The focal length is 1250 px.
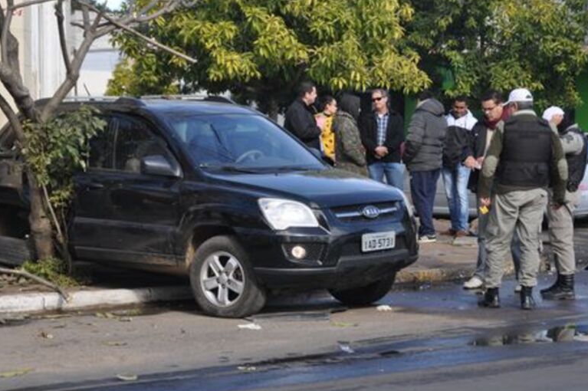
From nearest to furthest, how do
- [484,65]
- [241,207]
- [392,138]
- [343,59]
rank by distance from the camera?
[241,207] → [392,138] → [343,59] → [484,65]

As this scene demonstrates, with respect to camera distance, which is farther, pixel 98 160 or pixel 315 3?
pixel 315 3

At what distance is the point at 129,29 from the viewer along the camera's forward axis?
11300 millimetres

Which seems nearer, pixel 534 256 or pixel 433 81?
pixel 534 256

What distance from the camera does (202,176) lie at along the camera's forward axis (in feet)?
35.1

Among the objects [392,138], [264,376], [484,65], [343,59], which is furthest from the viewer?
[484,65]

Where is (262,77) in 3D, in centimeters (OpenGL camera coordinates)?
(-57, 213, -2264)

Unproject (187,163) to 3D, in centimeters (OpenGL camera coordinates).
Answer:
(-93, 28, -1088)

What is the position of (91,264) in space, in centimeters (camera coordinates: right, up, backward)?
(-197, -68, -1223)

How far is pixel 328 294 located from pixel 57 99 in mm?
3152

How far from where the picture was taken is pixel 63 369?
8.35 metres

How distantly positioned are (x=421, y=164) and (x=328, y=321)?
5641 millimetres

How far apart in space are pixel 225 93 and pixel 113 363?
15266 mm

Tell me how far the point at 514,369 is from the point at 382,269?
106 inches

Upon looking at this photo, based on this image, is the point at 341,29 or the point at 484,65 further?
the point at 484,65

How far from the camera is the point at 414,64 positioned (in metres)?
25.6

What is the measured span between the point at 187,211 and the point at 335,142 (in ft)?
14.6

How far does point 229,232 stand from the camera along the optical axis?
34.5ft

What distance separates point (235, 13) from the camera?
2140 cm

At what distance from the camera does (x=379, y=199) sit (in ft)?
35.2

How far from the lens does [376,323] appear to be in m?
10.2

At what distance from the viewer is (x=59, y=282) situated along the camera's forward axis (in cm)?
1163

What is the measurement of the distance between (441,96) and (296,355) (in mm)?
24109
